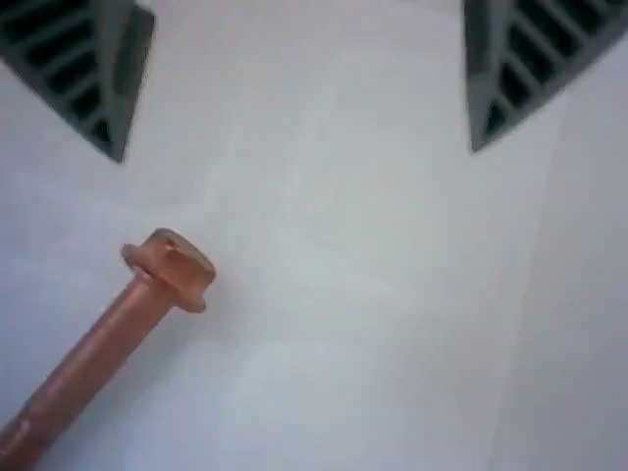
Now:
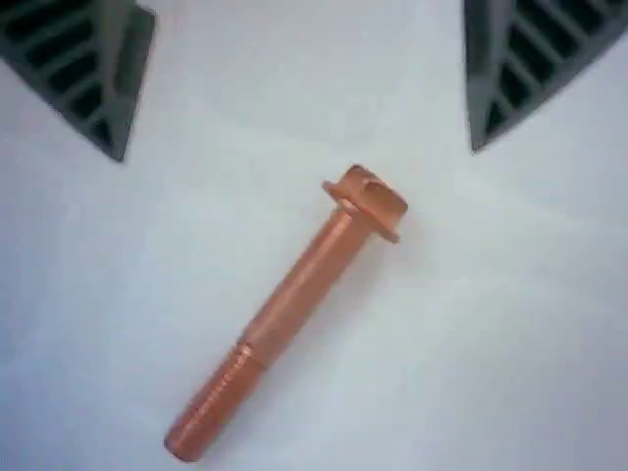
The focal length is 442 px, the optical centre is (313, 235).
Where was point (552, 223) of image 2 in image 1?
out of view
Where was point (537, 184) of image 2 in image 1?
out of view
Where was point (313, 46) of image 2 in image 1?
[399, 13]
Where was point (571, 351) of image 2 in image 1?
out of view
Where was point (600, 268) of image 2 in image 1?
out of view
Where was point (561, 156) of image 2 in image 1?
out of view
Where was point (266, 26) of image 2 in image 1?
out of view
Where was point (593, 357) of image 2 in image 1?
out of view
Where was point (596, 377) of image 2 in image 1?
out of view
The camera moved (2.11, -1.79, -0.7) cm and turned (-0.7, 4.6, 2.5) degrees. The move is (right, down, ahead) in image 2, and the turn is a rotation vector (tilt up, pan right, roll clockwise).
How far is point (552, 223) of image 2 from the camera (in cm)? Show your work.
Same point in image 1: out of view, so can't triangulate
Depth by eye ≈ 23.1 cm
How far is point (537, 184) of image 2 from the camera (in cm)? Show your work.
Same point in image 1: out of view, so can't triangulate
Depth by eye ≈ 23.2 cm
